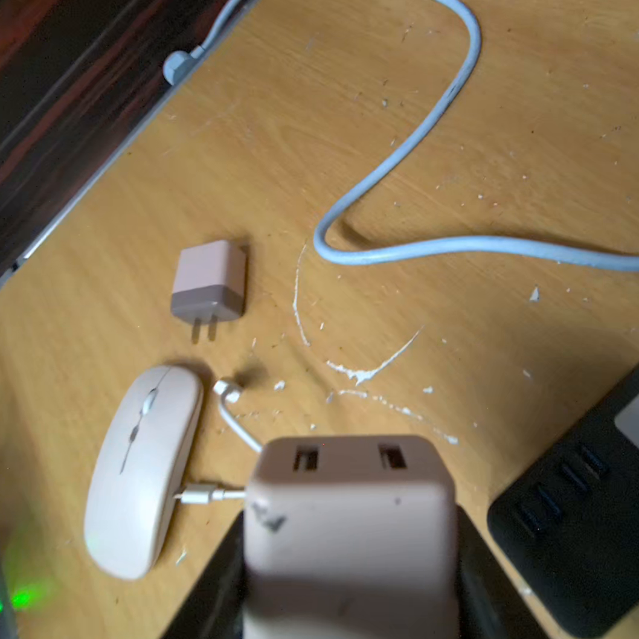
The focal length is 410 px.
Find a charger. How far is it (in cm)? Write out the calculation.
Location: (349, 520)
Opposite edges: (244, 550), (456, 550)
Size in the image = 456 - 244 = 212 px
Physical size ≈ 3.8 cm
Distance = focal length · physical size / size in the image = 410 · 3.8 / 212 = 7.3 cm
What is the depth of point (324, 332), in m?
0.24
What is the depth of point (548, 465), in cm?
15.6
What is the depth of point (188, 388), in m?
0.25
